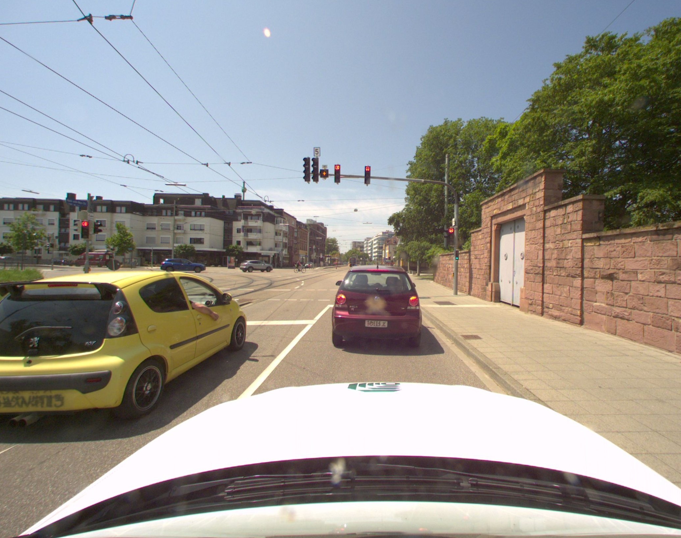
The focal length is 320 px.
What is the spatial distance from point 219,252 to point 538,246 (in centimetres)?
7208

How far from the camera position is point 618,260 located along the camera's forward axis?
549 centimetres

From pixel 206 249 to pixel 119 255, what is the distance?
13695 mm

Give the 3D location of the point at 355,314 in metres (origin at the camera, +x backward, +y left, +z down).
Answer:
(-5.56, -0.29, 0.77)

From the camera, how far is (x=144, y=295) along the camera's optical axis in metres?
3.75

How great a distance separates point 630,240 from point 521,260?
4.68 metres

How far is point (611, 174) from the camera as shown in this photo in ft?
40.2

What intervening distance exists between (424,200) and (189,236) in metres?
57.9

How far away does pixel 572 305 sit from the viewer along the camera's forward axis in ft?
22.2

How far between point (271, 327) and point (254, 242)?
74.0m

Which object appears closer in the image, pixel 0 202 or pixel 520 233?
pixel 520 233

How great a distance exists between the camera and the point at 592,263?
619 cm

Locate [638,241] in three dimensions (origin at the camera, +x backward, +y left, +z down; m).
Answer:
(-5.04, -5.13, -0.47)

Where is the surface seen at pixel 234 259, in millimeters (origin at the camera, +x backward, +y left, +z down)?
(-63779, 20051, -1864)

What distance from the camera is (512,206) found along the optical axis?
32.3ft

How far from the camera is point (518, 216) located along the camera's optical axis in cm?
960

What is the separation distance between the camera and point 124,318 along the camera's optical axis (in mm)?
3412

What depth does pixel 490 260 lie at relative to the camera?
11810 mm

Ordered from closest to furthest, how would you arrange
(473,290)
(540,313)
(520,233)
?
(540,313)
(520,233)
(473,290)

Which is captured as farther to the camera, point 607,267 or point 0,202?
point 0,202

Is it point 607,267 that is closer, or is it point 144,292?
point 144,292

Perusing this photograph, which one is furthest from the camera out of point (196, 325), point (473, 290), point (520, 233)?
point (473, 290)

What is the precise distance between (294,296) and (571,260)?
34.7ft
